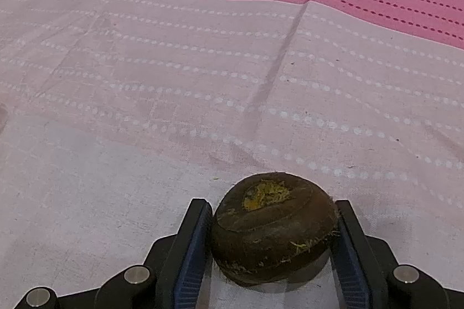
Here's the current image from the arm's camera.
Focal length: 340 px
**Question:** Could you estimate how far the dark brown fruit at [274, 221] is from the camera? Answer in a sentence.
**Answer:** The distance between the lens and the dark brown fruit at [274, 221] is 10 centimetres.

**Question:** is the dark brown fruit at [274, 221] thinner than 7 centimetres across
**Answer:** Yes.

